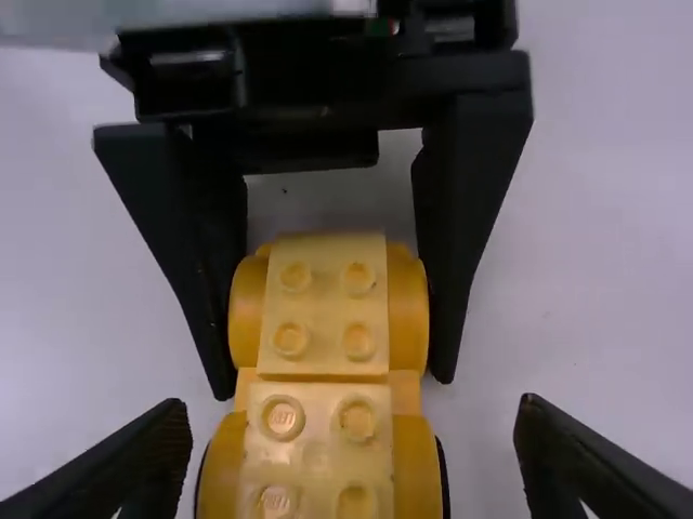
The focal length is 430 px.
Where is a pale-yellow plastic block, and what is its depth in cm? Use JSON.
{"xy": [326, 330], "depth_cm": 10.4}
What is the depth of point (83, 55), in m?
0.216
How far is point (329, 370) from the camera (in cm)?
9.9
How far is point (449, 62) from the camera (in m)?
0.091
